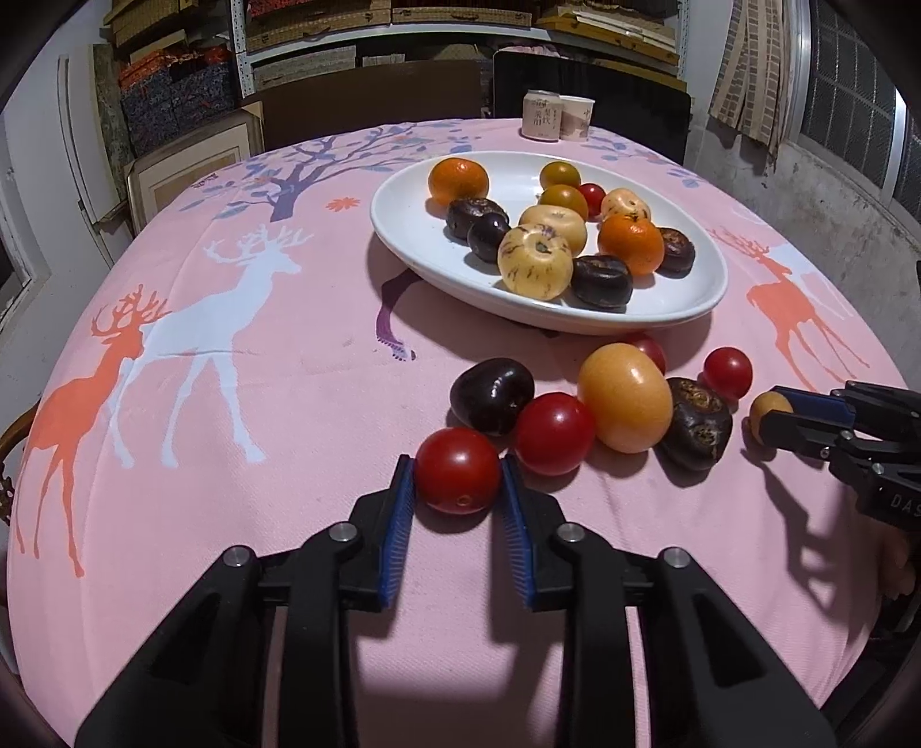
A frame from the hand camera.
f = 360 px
Width-wise, the red tomato located at 459,473 comes in at 2.8 cm.
The camera is separated from the dark brown wrinkled fruit located at 695,440 by 12.0 cm.
